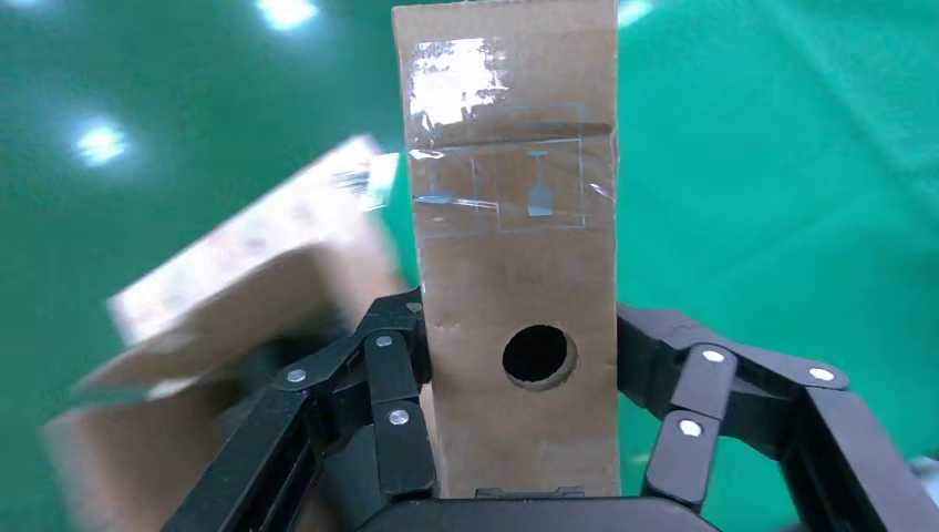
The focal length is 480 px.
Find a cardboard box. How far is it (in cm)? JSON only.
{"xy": [135, 443], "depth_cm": 46.8}
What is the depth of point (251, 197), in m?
0.613
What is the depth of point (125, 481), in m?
0.441
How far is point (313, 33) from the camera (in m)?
0.613
